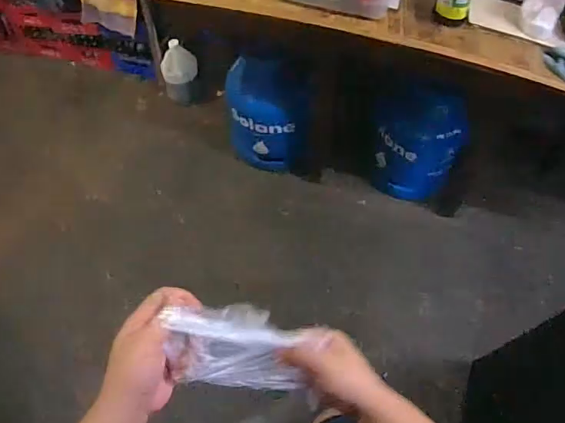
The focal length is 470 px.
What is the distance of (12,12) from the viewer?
6.000ft

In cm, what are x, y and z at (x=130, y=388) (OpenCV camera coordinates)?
(-12.9, 15.8, 37.7)

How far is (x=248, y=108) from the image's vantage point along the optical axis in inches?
62.56

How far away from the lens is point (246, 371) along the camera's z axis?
17.18 inches

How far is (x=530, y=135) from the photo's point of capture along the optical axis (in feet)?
4.360

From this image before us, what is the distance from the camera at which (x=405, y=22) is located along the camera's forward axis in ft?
3.496

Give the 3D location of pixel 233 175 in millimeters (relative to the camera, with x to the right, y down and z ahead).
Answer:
(-182, -135, 1763)

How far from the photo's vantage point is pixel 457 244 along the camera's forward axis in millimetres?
1450

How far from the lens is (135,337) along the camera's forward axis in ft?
1.282

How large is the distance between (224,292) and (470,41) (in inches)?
42.48

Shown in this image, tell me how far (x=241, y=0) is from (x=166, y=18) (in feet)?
2.188

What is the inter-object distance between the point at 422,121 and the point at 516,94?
12.71 inches

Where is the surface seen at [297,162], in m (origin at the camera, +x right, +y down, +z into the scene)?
(0.052, -0.171, 1.644)

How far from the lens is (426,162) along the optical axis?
1.463 metres

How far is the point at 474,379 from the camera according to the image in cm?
128.1
